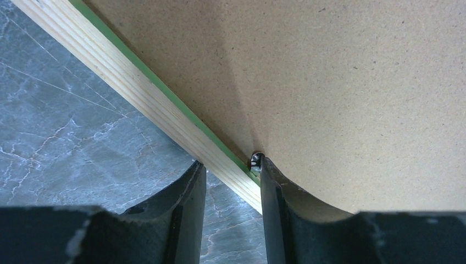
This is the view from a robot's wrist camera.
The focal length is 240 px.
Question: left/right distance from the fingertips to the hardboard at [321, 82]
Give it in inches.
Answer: right 1.8 in

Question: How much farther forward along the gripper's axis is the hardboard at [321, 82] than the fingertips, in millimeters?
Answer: 15 mm

